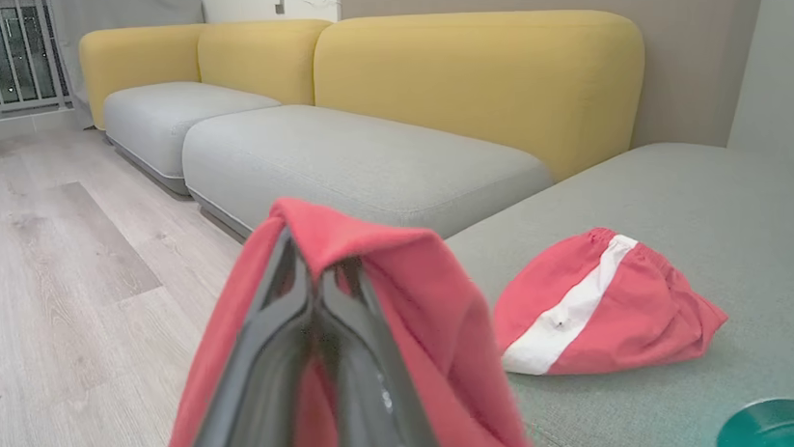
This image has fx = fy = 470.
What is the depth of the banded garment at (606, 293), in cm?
48.6
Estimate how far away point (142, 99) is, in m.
2.220
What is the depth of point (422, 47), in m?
1.506
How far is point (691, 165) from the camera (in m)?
1.012
